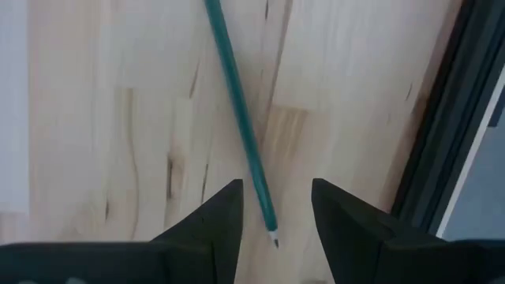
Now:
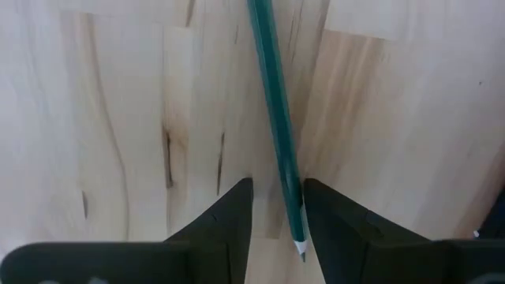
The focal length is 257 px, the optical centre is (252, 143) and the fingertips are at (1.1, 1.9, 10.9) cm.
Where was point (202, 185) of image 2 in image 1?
[191, 197]
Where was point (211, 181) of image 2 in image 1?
[197, 193]
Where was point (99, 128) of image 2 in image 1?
[127, 157]
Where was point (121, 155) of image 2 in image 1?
[139, 175]
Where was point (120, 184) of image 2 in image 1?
[135, 195]
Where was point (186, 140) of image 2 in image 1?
[183, 165]
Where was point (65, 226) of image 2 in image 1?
[89, 226]
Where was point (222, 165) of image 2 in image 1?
[206, 182]
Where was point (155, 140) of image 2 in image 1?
[162, 164]
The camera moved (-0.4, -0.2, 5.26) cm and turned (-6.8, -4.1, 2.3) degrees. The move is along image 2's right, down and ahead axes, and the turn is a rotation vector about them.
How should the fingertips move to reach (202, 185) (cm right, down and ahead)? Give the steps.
Match in image 1: (191, 197)
Lens distortion: small
Without the rotation = (191, 197) rotated by (6.8, 4.1, -2.3) degrees = (213, 167)
Shift in y = 167 - 185 = -18 px
Pixels from centre = 167 - 143 = 24 px
Depth = (focal length * move down - pixels from centre * move ahead) / shift = (257 * (-0.2) - 24 * 5.26) / (-18) = (-51.4 - 126.24) / (-18) = -177.64 / (-18) = 9.9 cm
Right of the camera = (x - centre x) * depth / focal length = (202 - 252) * 9.9 / 257 = -1.9 cm
Down from the camera = (y - centre y) * depth / focal length = (185 - 143) * 9.9 / 257 = 1.6 cm
From the fingertips = (right, down, depth) - fingertips = (-1.9, 1.6, 9.9) - (1.1, 1.9, 10.9) = (-3.0, -0.3, -1.0) cm
Is that point where the fingertips would close? maybe
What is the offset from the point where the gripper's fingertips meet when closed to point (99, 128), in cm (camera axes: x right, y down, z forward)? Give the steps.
Match in image 1: (127, 157)
Lens distortion: small
Without the rotation = (127, 157) rotated by (6.8, 4.1, -2.3) degrees = (149, 131)
Shift in x = 149 - 99 = 50 px
Pixels from centre = 149 - 252 = -103 px
Depth = (focal length * move right - pixels from centre * move ahead) / shift = (257 * (-0.4) - (-103) * 5.26) / 50 = (-102.8 - (-541.78)) / 50 = 438.98 / 50 = 8.8 cm
Right of the camera = (x - centre x) * depth / focal length = (99 - 252) * 8.8 / 257 = -5.2 cm
Down from the camera = (y - centre y) * depth / focal length = (128 - 143) * 8.8 / 257 = -0.5 cm
From the fingertips = (right, down, depth) - fingertips = (-5.2, -0.5, 8.8) - (1.1, 1.9, 10.9) = (-6.3, -2.4, -2.1) cm
Is that point where the fingertips would close? no
